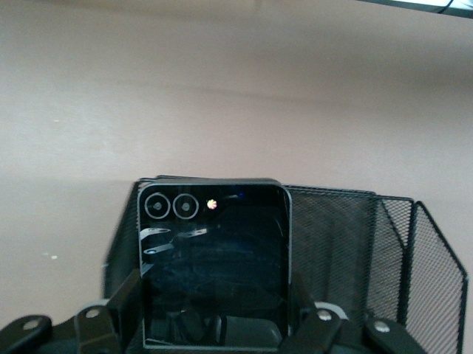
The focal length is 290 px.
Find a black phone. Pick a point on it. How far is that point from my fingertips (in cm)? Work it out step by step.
Where the fingertips would meet: pixel (219, 282), depth ≈ 16.4 cm
Black phone: pixel (214, 236), depth ≈ 13.8 cm
Forward = object depth - fingertip depth = 13.8 - 16.4 = -2.6 cm
Right of the fingertips ≈ -0.1 cm
Down from the fingertips ≈ -3.2 cm
Distance = √(forward² + right² + down²) = √((-2.6)² + (-0.1)² + (-3.2)²) = 4.1 cm
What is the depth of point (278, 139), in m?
0.31
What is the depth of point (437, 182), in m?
0.33
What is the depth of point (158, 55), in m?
0.29
